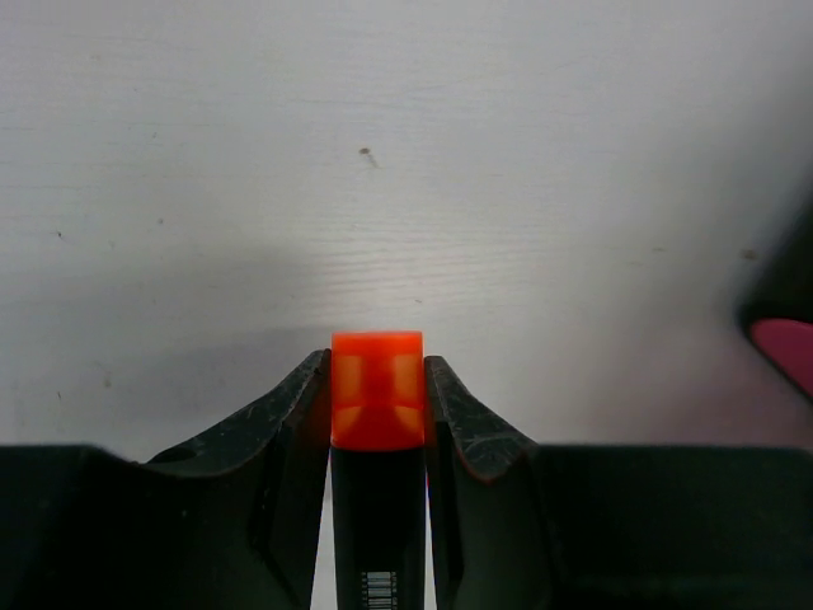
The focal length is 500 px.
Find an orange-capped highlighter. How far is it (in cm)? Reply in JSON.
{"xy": [376, 375], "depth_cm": 13.3}
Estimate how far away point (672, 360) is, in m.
0.247
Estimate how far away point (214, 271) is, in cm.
20.0
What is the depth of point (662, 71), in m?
0.240
